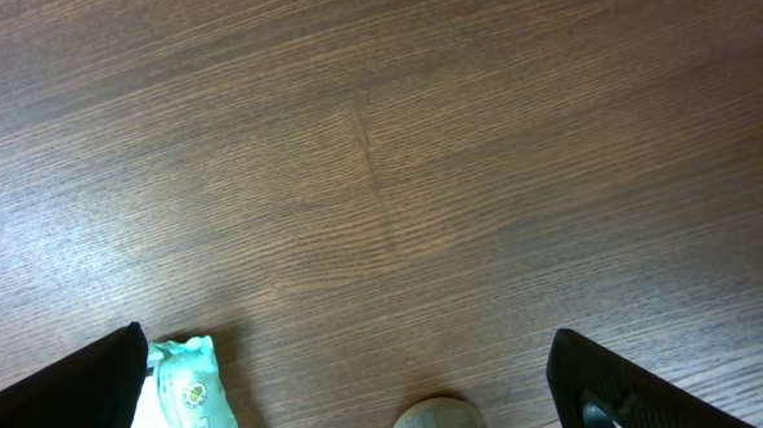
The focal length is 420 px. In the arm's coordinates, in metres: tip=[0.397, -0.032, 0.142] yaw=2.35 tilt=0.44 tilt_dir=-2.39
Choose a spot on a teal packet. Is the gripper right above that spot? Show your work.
Teal packet: at (184, 393)
Where the gripper would land: (344, 258)
Offset right in the picture ≈ -0.082 m
Offset up in the picture ≈ -0.066 m
Picture right, in the arm's axes = (cos(yaw), sin(yaw)) = (cos(2.35), sin(2.35)) = (-0.703, 0.711)
Picture up, in the arm's axes = (-sin(yaw), cos(yaw)) = (-0.711, -0.703)
Move = offset right · picture right + offset up · picture up = -0.082 · (-0.703, 0.711) + (-0.066) · (-0.711, -0.703) = (0.105, -0.012) m
Target = tip + move = (0.397, -0.032) + (0.105, -0.012) = (0.502, -0.044) m
Length of the move = √(0.105² + (-0.012)²) = 0.106 m
Lined up (within 0.02 m)? 0.106 ≥ 0.02, so no
